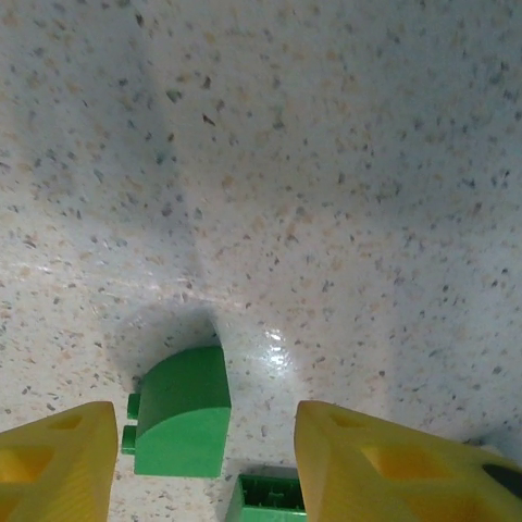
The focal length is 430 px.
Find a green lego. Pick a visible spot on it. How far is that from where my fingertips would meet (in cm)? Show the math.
Where the fingertips would meet: at (205, 423), depth ≈ 9.3 cm
Green lego: at (182, 405), depth ≈ 13.4 cm
Ahead = object depth − fingertip depth = 13.4 − 9.3 = 4.1 cm
Right of the fingertips ≈ -0.7 cm
Down from the fingertips ≈ 0.9 cm
Total distance = √(ahead² + right² + down²) = √(4.1² + (-0.7)² + 0.9²) = 4.3 cm
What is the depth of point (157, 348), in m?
0.16
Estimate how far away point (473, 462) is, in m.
0.06
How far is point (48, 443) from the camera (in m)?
0.07
